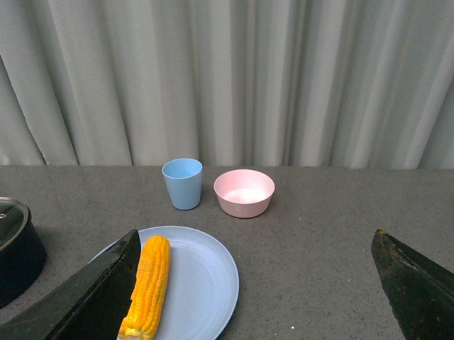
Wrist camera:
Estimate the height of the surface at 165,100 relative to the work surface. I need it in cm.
around 17.5 cm
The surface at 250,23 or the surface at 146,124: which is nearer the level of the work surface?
the surface at 146,124
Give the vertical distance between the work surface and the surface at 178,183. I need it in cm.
around 7.1 cm
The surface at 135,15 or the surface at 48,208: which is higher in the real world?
the surface at 135,15
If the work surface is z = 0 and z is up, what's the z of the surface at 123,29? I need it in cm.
around 31.5 cm
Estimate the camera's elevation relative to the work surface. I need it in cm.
around 34.7 cm
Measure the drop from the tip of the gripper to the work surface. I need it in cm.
around 27.7 cm
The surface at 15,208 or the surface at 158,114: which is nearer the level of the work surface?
the surface at 15,208
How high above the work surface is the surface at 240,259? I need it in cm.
around 0.0 cm
